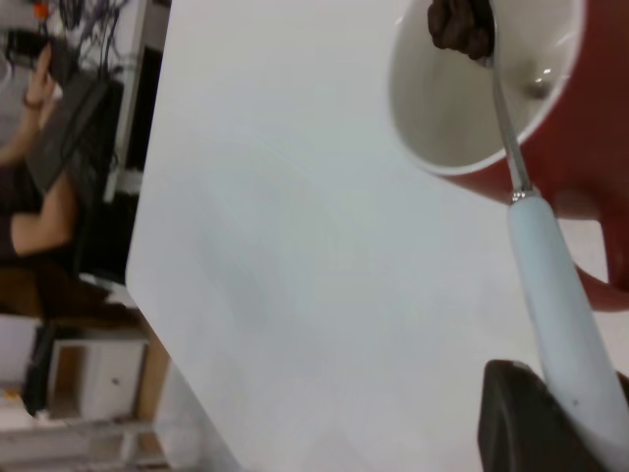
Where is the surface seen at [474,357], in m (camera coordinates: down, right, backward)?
(0.054, 0.078, -0.284)

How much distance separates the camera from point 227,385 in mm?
502

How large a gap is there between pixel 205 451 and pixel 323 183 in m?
1.73

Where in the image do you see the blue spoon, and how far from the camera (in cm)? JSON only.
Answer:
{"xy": [550, 285], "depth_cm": 11.6}

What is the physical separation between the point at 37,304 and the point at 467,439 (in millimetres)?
1704

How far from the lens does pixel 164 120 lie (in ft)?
2.28

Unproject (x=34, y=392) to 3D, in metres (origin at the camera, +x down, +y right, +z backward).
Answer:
(0.595, -1.086, -2.384)

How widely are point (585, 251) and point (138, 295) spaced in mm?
583

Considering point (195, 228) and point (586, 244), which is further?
point (195, 228)

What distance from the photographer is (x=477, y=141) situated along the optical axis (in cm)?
20.8

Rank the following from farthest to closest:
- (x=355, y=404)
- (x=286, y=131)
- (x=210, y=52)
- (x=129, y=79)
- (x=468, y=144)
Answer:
(x=129, y=79)
(x=210, y=52)
(x=286, y=131)
(x=355, y=404)
(x=468, y=144)

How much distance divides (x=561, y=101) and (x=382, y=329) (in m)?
0.20

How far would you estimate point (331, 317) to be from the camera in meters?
0.38

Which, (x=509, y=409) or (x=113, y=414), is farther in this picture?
(x=113, y=414)

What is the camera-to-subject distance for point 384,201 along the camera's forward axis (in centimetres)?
34.8

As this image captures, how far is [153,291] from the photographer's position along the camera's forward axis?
26.70 inches

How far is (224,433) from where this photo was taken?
1.641ft

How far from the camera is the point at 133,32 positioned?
44.64 inches
